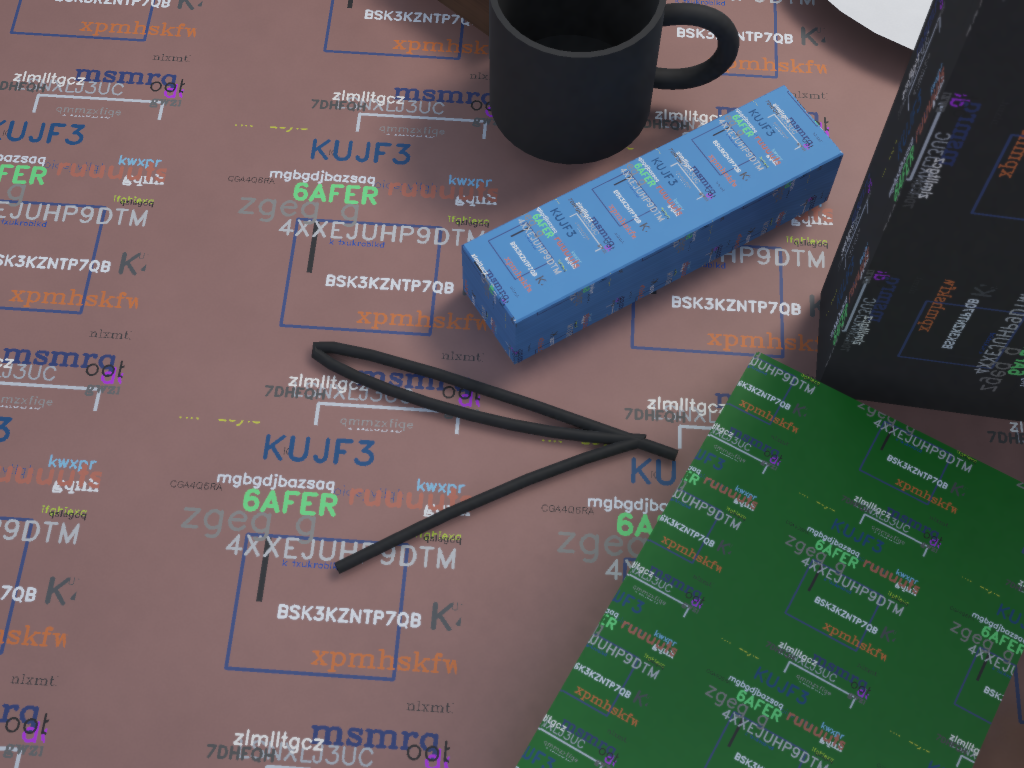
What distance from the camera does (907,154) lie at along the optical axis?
502 millimetres

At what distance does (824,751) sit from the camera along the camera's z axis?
539mm

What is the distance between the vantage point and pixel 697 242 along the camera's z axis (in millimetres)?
647

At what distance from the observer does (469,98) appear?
71.5 cm

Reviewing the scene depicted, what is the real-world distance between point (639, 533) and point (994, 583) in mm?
142

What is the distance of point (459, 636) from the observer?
1.936ft

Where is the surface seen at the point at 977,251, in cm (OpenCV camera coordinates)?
(16.9, -4.8, 52.9)

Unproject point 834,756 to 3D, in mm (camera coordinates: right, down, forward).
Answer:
(119, 137, 539)

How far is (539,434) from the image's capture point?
628 millimetres

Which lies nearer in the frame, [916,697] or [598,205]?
[916,697]

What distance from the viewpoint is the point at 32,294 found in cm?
66.2

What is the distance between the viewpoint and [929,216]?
0.515m

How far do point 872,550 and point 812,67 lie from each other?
269 mm

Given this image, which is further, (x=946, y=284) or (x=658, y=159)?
(x=658, y=159)

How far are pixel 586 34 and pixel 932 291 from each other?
0.828ft

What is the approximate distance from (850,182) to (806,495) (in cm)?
18.2
